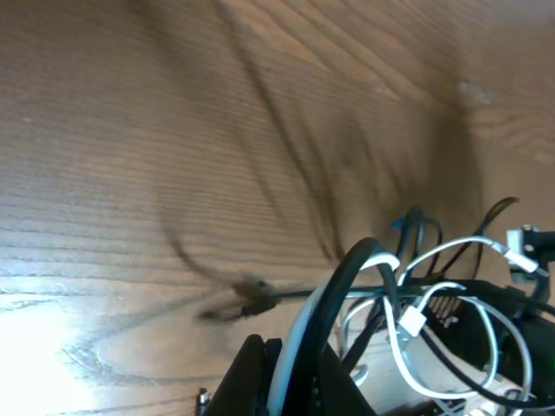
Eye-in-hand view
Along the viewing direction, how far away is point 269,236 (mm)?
The camera sees point 269,236 at a depth of 305 millimeters.
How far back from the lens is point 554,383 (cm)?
From the lens, point 554,383 is about 26.4 centimeters away.
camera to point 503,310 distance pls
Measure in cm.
Point 503,310 has a depth from the camera of 29.5 centimeters.
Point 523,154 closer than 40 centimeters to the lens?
No
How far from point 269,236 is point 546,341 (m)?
distance from point 546,341 to point 269,236 is roughly 0.222 meters
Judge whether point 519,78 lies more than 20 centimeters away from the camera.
Yes
